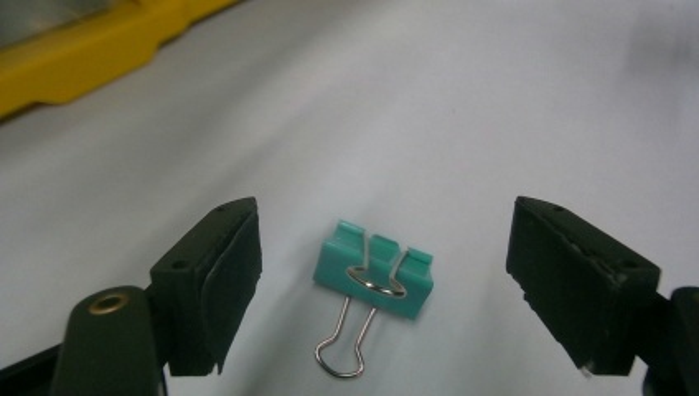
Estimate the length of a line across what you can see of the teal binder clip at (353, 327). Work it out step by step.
True span ≈ 5.5 cm
Opposite edges: (334, 375), (388, 239)
Span in pixels = √((388 - 334)² + (375 - 239)²) = 146 px
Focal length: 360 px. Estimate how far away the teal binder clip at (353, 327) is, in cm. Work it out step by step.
Depth = focal length × true span / span in pixels = 360 × 5.5 / 146 = 13.6 cm
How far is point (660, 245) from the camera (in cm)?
17.9
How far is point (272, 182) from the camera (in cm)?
16.6
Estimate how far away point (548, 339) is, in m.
0.144
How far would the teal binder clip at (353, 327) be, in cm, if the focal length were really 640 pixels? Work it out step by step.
Depth = focal length × true span / span in pixels = 640 × 5.5 / 146 = 24.1 cm
